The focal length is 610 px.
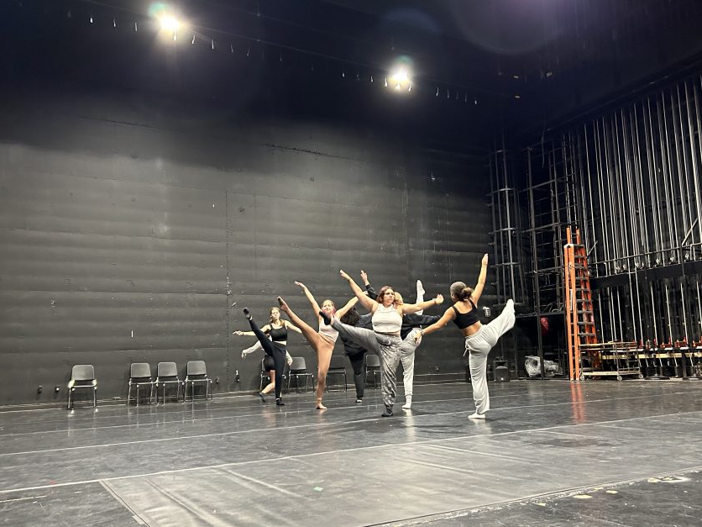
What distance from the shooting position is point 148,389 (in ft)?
38.2

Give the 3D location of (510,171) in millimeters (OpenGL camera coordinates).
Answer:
(4368, 2525, -16813)

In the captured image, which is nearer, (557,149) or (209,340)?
(209,340)

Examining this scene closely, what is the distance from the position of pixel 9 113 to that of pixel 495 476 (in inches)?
440

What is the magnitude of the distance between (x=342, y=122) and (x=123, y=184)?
5384 mm

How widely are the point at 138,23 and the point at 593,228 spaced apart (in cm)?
1128

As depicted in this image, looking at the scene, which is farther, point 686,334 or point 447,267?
point 447,267

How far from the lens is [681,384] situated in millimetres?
11134

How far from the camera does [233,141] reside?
43.6ft

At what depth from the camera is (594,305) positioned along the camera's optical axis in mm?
15056

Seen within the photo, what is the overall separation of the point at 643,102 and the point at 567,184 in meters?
2.71

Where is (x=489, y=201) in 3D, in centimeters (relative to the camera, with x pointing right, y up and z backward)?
(376, 169, -1674)

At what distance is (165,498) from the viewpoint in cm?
320

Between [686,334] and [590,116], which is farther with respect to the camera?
[590,116]

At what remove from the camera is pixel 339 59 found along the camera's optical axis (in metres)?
13.7

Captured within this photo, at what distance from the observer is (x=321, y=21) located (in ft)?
41.6

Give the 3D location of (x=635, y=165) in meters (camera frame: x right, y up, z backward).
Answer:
(6.53, 2.26, -14.21)

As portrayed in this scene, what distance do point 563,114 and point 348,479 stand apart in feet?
45.6

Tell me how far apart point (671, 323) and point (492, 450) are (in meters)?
10.4

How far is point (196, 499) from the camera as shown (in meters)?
3.14

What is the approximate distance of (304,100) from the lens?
46.7 ft
